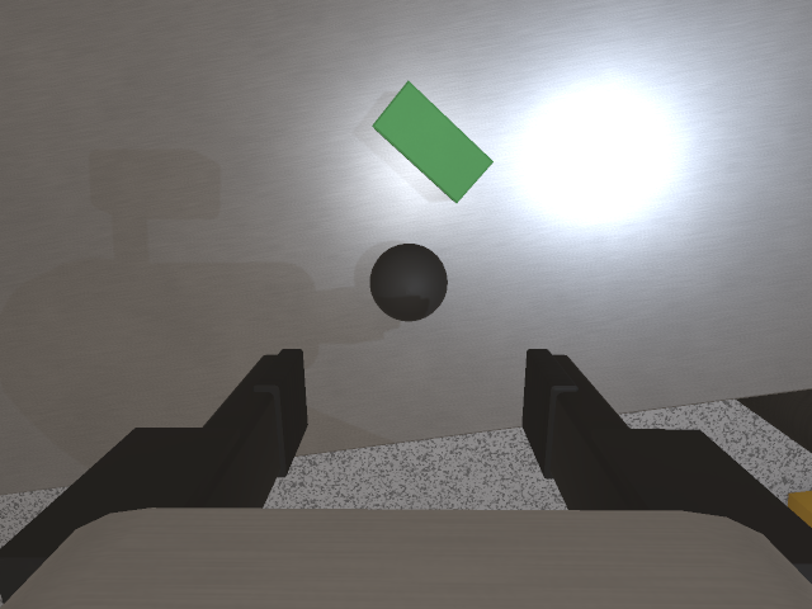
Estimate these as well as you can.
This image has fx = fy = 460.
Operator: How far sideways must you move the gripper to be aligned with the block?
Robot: right: 0.008 m
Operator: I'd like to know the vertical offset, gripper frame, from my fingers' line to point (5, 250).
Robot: up: 0.023 m
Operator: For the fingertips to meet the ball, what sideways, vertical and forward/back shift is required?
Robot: left: 0.002 m; up: 0.014 m; forward: 0.084 m
